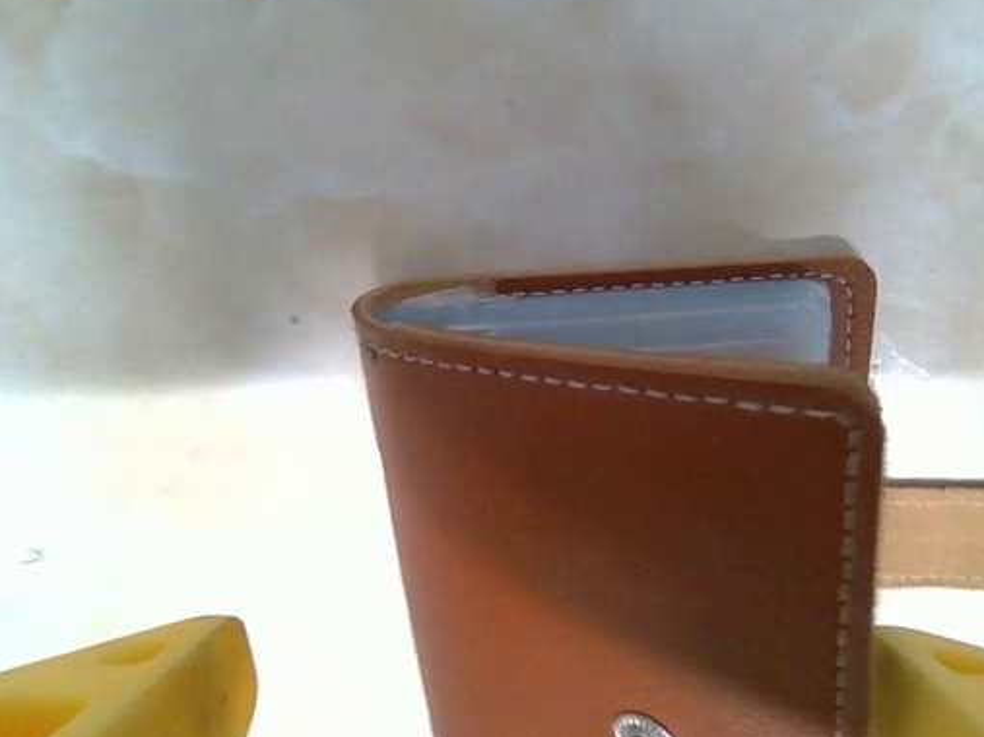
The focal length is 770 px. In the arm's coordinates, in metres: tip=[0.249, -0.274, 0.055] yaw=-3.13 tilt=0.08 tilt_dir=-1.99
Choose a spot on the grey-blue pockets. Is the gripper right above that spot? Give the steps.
Grey-blue pockets: pixel (616, 320)
Going straight down, the gripper lands at: (550, 648)
Offset right in the picture: about 0.010 m
Offset up in the picture: about 0.032 m
Picture right, in the arm's axes = (cos(yaw), sin(yaw)) = (cos(-3.13), sin(-3.13)) = (-1.000, -0.012)
Picture up, in the arm's axes = (-sin(yaw), cos(yaw)) = (0.012, -1.000)
Move = offset right * picture right + offset up * picture up = 0.010 * (-1.000, -0.012) + 0.032 * (0.012, -1.000) = (-0.010, -0.032) m
New position = tip + move = (0.249, -0.274) + (-0.010, -0.032) = (0.239, -0.306) m
Distance to move = sqrt((-0.010)^2 + (-0.032)^2) = 0.034 m
Lined up (within 0.02 m)? 0.034 >= 0.02, so no
